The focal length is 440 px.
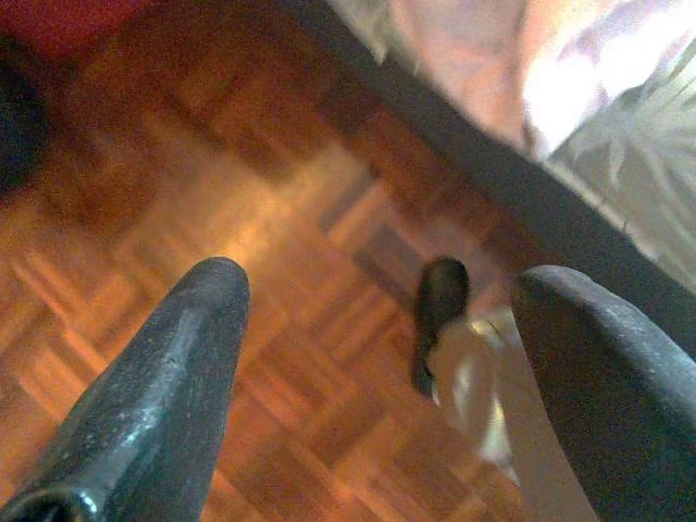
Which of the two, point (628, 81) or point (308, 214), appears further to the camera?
point (308, 214)

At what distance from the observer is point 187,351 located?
6.4 cm

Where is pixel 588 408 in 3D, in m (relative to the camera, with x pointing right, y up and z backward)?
(0.039, -0.024, -0.073)

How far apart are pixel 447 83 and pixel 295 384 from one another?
49.9 cm

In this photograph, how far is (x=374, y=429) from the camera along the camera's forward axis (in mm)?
663

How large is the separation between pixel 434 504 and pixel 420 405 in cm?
15.2

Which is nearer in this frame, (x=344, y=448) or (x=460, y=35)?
(x=460, y=35)

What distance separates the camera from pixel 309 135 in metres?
0.662

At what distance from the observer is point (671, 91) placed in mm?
253

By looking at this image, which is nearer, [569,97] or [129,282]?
[569,97]

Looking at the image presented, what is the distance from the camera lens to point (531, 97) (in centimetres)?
23.1

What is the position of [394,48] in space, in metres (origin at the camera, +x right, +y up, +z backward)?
(0.035, 0.181, -0.371)

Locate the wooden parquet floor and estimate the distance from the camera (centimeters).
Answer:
[278,261], 66.5 centimeters

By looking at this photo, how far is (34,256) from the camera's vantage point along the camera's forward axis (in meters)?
0.683

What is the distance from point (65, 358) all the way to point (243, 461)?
0.320 meters

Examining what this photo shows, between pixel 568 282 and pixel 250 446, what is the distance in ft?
2.220

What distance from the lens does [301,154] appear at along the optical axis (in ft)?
2.175

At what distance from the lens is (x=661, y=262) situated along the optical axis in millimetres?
379
